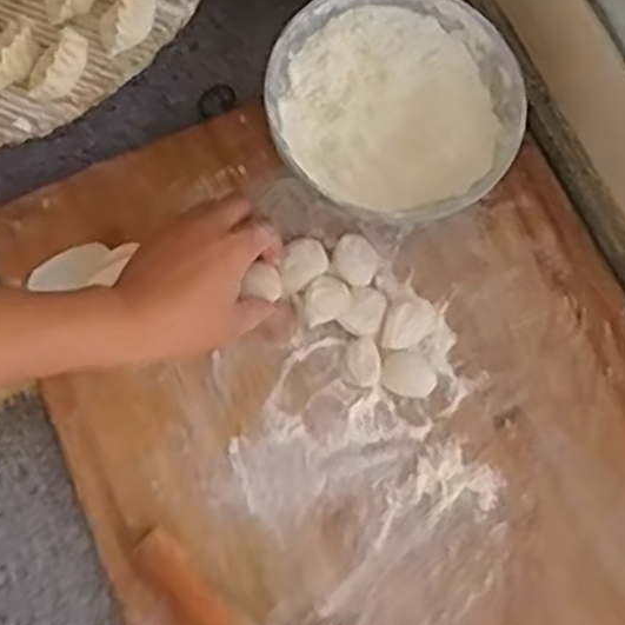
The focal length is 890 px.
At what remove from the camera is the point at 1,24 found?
0.53 m

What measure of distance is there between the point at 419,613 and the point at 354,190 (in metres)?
0.27

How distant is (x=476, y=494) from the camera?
603mm

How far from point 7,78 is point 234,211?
0.533 feet

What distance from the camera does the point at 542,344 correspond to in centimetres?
62.6

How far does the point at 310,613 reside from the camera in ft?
1.92

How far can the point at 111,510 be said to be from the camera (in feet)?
1.92

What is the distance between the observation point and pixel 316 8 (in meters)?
0.58

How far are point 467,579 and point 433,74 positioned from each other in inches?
13.09

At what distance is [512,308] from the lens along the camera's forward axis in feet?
2.07

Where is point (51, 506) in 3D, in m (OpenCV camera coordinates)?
(-0.172, 0.125, 0.607)

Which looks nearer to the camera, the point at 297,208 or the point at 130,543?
the point at 130,543

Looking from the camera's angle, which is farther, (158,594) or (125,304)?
(158,594)

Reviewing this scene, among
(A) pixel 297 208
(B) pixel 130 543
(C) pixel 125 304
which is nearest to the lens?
(C) pixel 125 304

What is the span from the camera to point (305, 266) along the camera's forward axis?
612mm

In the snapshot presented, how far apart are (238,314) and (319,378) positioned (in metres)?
0.08

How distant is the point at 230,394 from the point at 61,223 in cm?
17.0

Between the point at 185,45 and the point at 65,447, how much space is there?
31.2cm

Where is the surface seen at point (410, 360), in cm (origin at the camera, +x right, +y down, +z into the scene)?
(6.5, 3.0, 60.6)

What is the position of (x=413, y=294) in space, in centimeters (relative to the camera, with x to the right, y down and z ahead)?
(7.0, -1.4, 62.1)

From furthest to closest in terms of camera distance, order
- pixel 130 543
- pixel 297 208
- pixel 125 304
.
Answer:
pixel 297 208, pixel 130 543, pixel 125 304

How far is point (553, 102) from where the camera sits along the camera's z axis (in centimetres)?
64.4

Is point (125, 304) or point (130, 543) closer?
point (125, 304)
